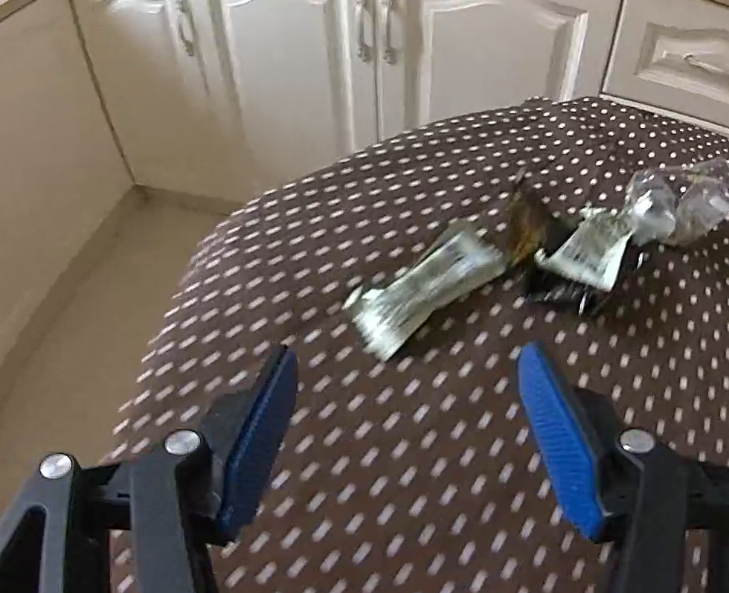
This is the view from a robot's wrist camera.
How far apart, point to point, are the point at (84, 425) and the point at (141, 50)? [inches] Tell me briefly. Roughly 35.2 inches.
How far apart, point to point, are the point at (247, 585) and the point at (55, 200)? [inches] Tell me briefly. Roughly 47.9 inches.
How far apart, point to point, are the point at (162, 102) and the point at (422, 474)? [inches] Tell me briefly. Roughly 44.6 inches.
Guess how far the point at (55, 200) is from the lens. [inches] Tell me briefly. Roughly 39.6 inches from the viewpoint.
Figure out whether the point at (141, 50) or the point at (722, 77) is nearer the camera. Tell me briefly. The point at (722, 77), it seems.
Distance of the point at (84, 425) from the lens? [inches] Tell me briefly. 36.1 inches or so.
